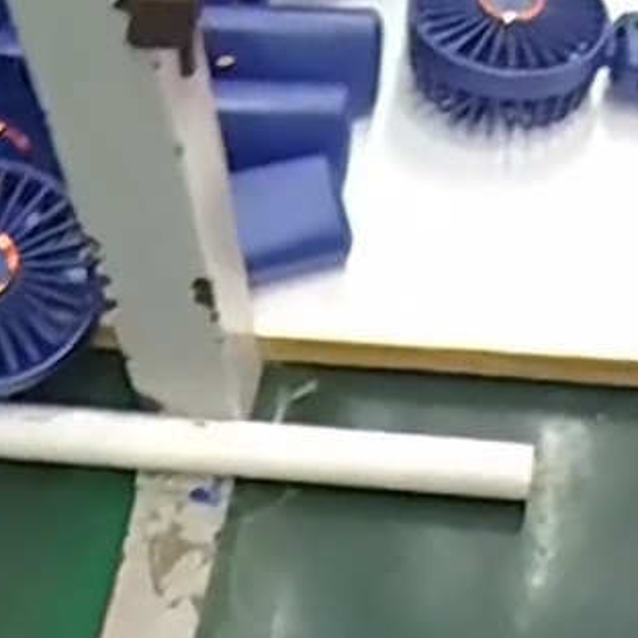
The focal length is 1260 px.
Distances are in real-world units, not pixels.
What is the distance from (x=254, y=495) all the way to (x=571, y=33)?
0.24 meters

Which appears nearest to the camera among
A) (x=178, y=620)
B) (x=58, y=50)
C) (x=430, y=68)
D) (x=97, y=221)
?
(x=58, y=50)

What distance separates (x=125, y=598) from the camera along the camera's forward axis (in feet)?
1.50

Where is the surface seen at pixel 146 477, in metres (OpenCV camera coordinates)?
(-0.066, 0.061, 0.484)

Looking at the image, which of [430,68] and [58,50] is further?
[430,68]

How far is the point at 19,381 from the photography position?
462 millimetres

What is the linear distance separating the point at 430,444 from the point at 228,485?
3.10 inches

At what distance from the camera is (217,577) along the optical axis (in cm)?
44.7

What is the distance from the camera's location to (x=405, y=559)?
1.468 ft

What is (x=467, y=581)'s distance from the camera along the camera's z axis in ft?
1.45

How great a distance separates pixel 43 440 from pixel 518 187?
0.22 metres

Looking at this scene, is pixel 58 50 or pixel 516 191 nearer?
pixel 58 50

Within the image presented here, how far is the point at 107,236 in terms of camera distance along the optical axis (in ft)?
1.31

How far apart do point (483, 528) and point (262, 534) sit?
80 mm

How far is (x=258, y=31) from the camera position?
0.53 metres

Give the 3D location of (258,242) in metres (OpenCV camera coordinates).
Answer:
(-0.024, -0.030, 0.503)

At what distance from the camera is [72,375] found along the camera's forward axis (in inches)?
19.15

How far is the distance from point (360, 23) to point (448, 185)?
3.10 inches

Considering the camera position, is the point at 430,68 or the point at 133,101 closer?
the point at 133,101

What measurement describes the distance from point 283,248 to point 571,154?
13.9cm

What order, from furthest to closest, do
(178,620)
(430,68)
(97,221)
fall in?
(430,68) → (178,620) → (97,221)

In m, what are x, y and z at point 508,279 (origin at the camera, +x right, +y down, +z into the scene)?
(0.082, -0.017, 0.543)

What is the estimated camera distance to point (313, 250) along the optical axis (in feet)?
1.65
